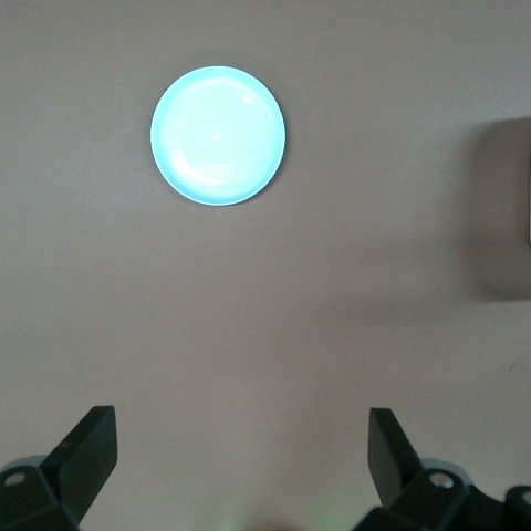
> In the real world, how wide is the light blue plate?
18.6 centimetres
